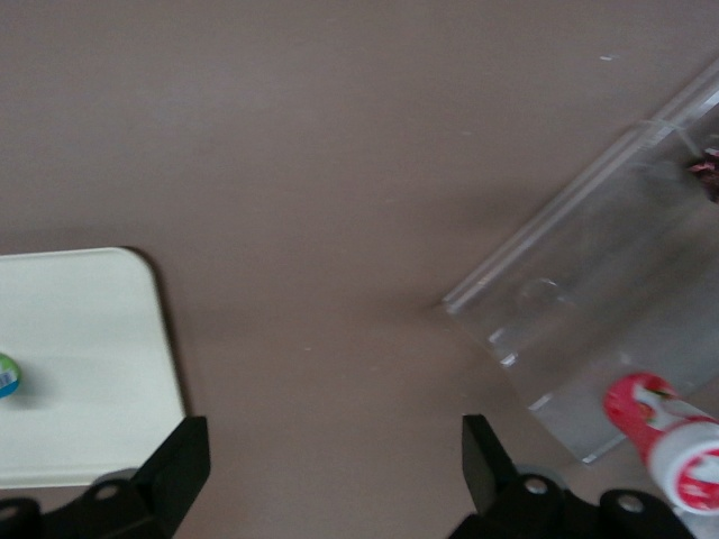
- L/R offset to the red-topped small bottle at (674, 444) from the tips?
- right: 19.8 centimeters
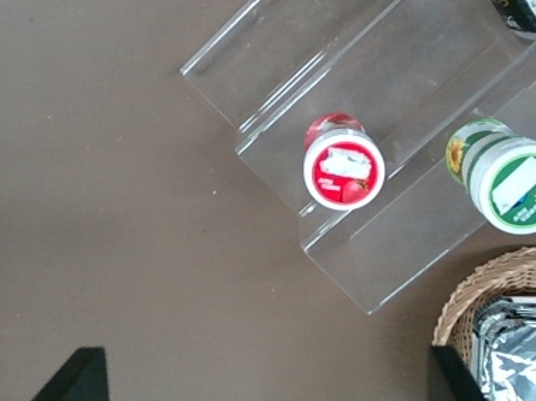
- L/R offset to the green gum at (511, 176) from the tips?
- right: 12.6 centimeters
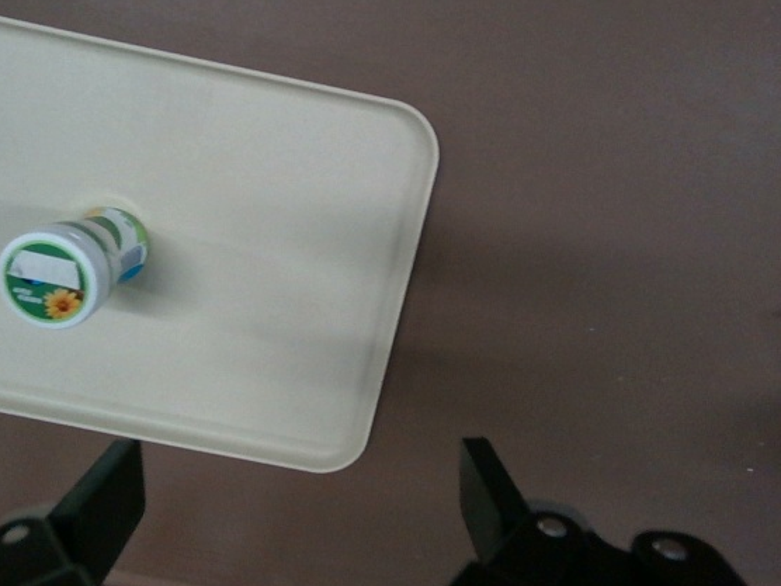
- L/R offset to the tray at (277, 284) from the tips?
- left: 3.3 centimeters
